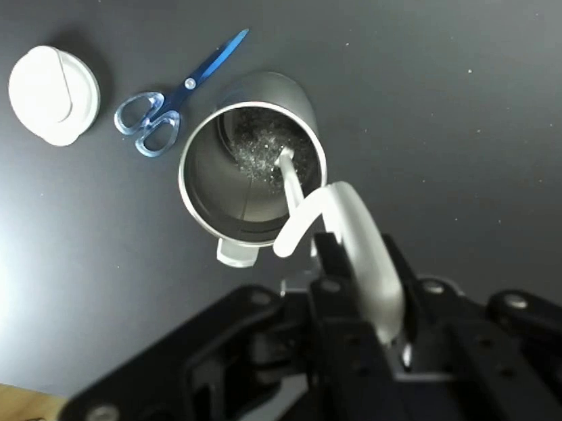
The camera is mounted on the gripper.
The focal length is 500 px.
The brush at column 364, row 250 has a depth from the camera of 146 mm.
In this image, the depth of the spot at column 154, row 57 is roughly 483 mm.
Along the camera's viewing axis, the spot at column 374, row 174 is 522 mm out.
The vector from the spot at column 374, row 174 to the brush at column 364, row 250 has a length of 386 mm.
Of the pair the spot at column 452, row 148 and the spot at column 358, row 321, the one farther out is the spot at column 452, row 148.
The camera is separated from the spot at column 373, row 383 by 86 mm.
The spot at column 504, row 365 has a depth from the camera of 93 mm.
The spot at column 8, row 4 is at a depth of 467 mm.
